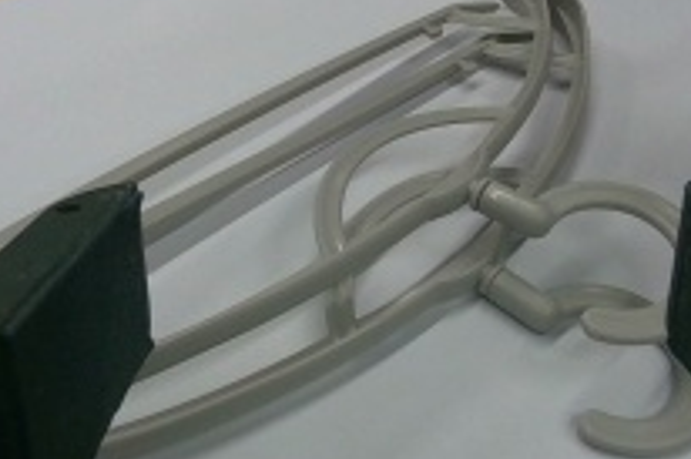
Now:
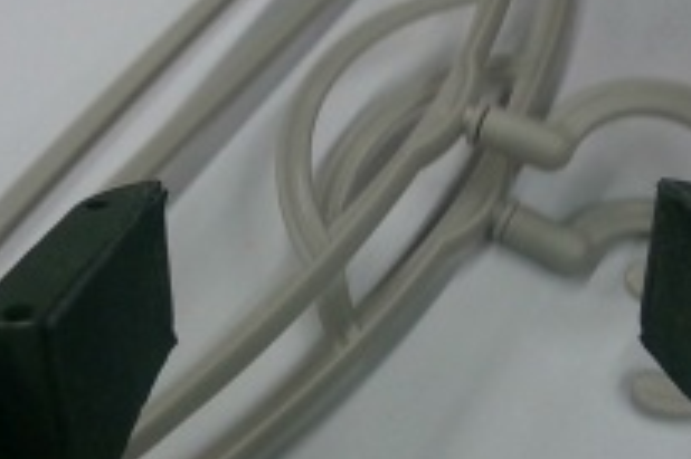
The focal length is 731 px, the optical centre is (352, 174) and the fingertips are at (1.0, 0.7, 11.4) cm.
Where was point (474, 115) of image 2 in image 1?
[478, 186]
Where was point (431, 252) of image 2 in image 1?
[427, 290]
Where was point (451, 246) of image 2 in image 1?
[445, 287]
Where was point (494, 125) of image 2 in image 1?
[492, 195]
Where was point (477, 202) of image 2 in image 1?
[472, 260]
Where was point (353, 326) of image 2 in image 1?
[353, 326]
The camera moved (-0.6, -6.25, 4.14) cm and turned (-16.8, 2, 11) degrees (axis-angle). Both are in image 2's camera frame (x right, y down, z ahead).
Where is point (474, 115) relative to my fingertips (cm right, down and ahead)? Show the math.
Match in image 1: (478, 186)
Lens distortion: small
Without the rotation = (478, 186) rotated by (16.8, -2, -11) degrees = (436, -55)
Disparity in y = -55 - 115 = -170 px
Pixels from centre = -55 - 174 = -229 px
Depth = (focal length · move down - pixels from centre · move ahead) / disparity = (731 · (-6.25) - (-229) · 4.14) / (-170) = (-4568.75 - (-948.06)) / (-170) = -3620.69 / (-170) = 21.3 cm
Right of the camera = (x - centre x) · depth / focal length = (474 - 352) · 21.3 / 731 = 3.6 cm
Down from the camera = (y - centre y) · depth / focal length = (115 - 174) · 21.3 / 731 = -1.7 cm
Offset = (right, down, depth) - fingertips = (3.6, -1.7, 21.3) - (1.0, 0.7, 11.4) = (2.6, -2.4, 9.9) cm
If I closed now, would that point be between the fingertips? no
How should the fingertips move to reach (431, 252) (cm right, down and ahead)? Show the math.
Match in image 1: (427, 290)
Lens distortion: small
Without the rotation = (427, 290) rotated by (16.8, -2, -11) degrees = (401, 61)
Disparity in y = 61 - 252 = -191 px
Pixels from centre = 61 - 174 = -113 px
Depth = (focal length · move down - pixels from centre · move ahead) / disparity = (731 · (-6.25) - (-113) · 4.14) / (-191) = (-4568.75 - (-467.82)) / (-191) = -4100.93 / (-191) = 21.5 cm
Right of the camera = (x - centre x) · depth / focal length = (431 - 352) · 21.5 / 731 = 2.3 cm
Down from the camera = (y - centre y) · depth / focal length = (252 - 174) · 21.5 / 731 = 2.3 cm
Offset = (right, down, depth) - fingertips = (2.3, 2.3, 21.5) - (1.0, 0.7, 11.4) = (1.3, 1.6, 10.1) cm
If I closed now, would that point be between the fingertips? no
